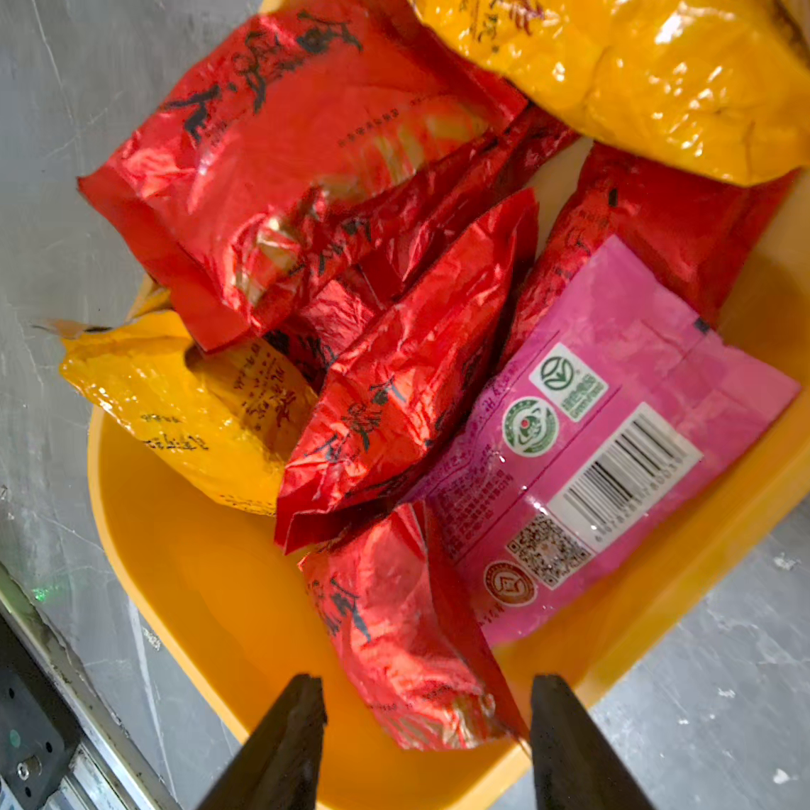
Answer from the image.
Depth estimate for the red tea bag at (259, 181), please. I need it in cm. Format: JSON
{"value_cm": 11.0}
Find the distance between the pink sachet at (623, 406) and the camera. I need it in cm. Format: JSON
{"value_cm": 11.3}
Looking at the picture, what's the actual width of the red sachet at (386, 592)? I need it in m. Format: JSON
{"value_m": 0.034}
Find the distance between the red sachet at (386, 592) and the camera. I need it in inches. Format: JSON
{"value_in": 4.4}
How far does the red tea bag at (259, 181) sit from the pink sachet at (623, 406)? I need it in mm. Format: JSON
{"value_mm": 98}
